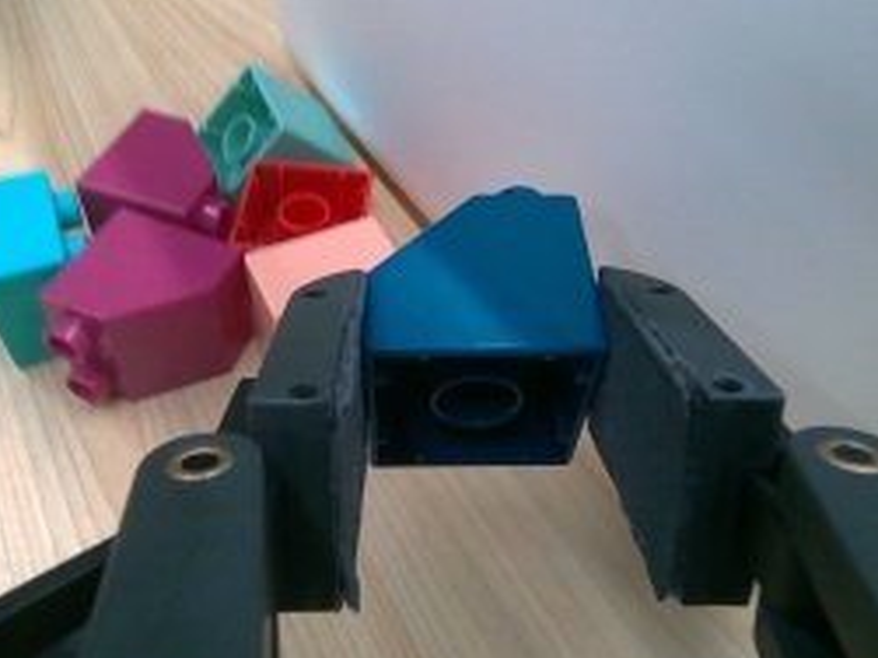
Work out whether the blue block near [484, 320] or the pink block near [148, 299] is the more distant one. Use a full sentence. Between the blue block near [484, 320] and the pink block near [148, 299], the more distant from the lens is the pink block.
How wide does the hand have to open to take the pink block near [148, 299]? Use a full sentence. To grasp the pink block near [148, 299], the gripper must open about 0.040 m.
